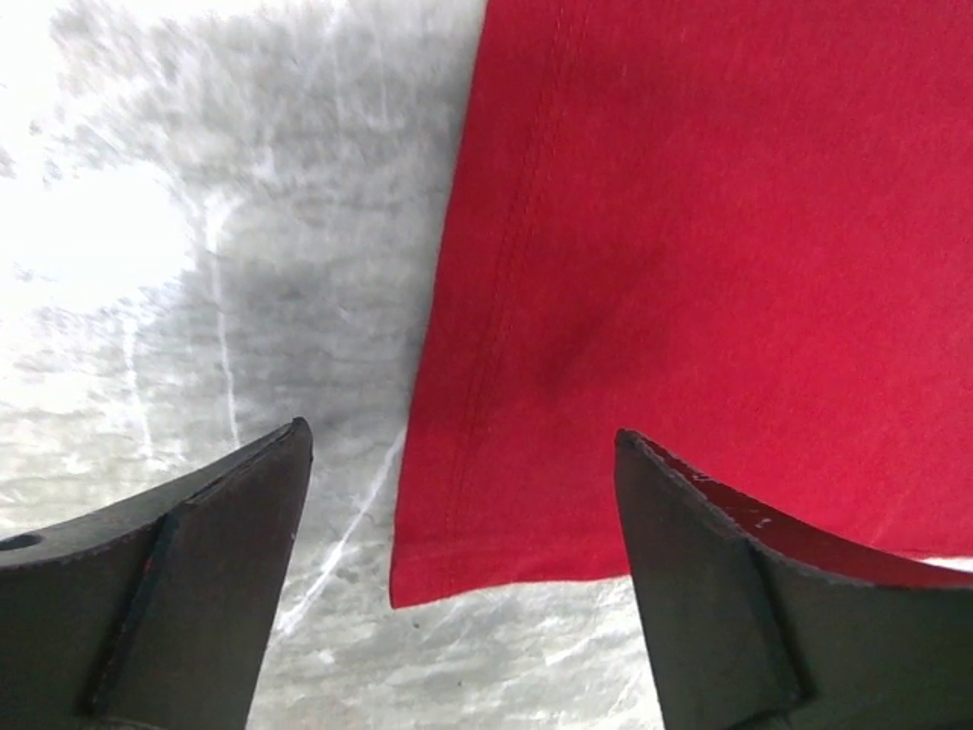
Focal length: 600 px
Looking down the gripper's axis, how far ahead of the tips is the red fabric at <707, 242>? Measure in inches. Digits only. 2.4
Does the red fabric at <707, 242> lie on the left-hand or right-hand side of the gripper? right
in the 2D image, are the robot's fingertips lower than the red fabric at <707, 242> yes
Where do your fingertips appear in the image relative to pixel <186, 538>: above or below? above
